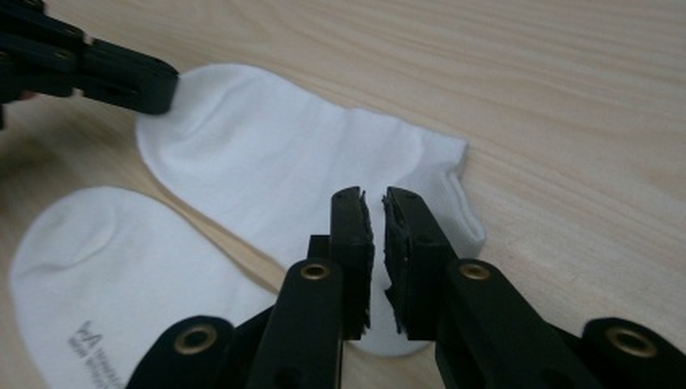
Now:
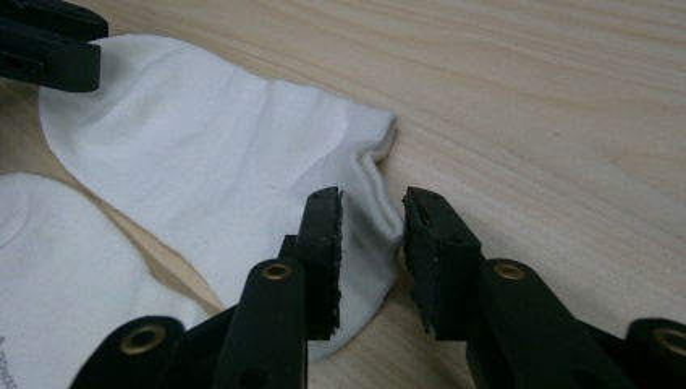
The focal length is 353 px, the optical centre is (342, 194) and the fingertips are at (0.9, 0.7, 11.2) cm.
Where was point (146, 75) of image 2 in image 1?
[229, 98]
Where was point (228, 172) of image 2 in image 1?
[314, 187]
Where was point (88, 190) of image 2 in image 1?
[178, 200]
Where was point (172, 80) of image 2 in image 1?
[253, 103]
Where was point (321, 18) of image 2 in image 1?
[379, 56]
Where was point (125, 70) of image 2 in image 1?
[207, 96]
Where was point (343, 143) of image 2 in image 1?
[422, 164]
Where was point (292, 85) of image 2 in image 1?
[371, 113]
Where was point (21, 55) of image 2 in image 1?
[119, 85]
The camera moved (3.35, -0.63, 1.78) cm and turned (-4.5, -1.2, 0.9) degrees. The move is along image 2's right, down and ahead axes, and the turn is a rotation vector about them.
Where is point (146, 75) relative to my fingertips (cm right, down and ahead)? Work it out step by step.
Match in image 1: (229, 98)
Lens distortion: small
With the camera's turn undone = (229, 98) rotated by (4.5, 1.2, -0.9) degrees = (233, 70)
Shift in x = 233 − 146 = 87 px
Pixels from centre = 233 − 342 = -109 px
Depth = (focal length × move right − pixels from centre × move ahead) / shift = (353 × 3.35 − (-109) × 1.78) / 87 = (1182.55 − (-194.02)) / 87 = 1376.57 / 87 = 15.8 cm
Right of the camera = (x − centre x) × depth / focal length = (146 − 342) × 15.8 / 353 = -8.8 cm
Down from the camera = (y − centre y) × depth / focal length = (75 − 194) × 15.8 / 353 = -5.3 cm
Offset = (right, down, depth) − fingertips = (-8.8, -5.3, 15.8) − (0.9, 0.7, 11.2) = (-9.7, -6.0, 4.6) cm
Between the fingers? no
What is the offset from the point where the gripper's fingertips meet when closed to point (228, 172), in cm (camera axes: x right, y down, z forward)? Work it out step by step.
Match in image 1: (314, 187)
Lens distortion: small
With the camera's turn undone = (314, 187) rotated by (4.5, 1.2, -0.9) degrees = (321, 160)
Shift in x = 321 − 228 = 93 px
Pixels from centre = 321 − 342 = -21 px
Depth = (focal length × move right − pixels from centre × move ahead) / shift = (353 × 3.35 − (-21) × 1.78) / 93 = (1182.55 − (-37.38)) / 93 = 1219.93 / 93 = 13.1 cm
Right of the camera = (x − centre x) × depth / focal length = (228 − 342) × 13.1 / 353 = -4.2 cm
Down from the camera = (y − centre y) × depth / focal length = (172 − 194) × 13.1 / 353 = -0.8 cm
Offset = (right, down, depth) − fingertips = (-4.2, -0.8, 13.1) − (0.9, 0.7, 11.2) = (-5.1, -1.5, 1.9) cm
Between the fingers? no
